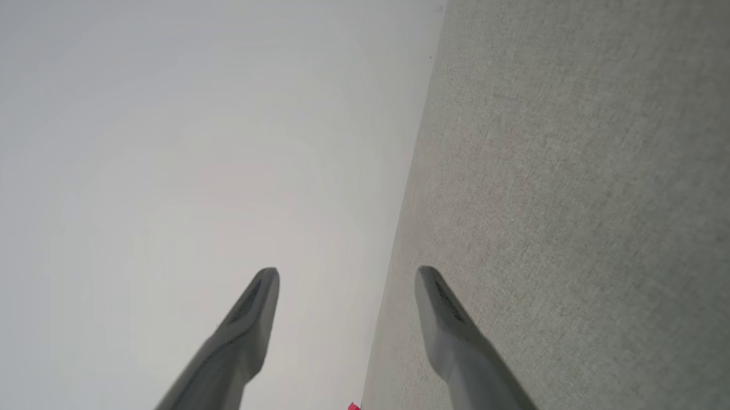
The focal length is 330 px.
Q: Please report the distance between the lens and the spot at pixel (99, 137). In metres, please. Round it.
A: 0.52
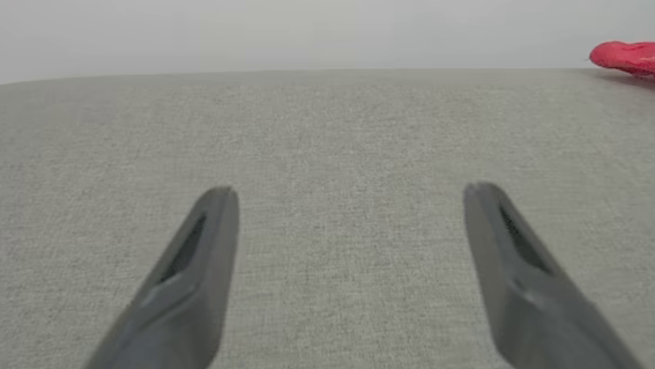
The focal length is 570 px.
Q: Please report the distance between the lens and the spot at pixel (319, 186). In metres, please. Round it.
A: 0.34
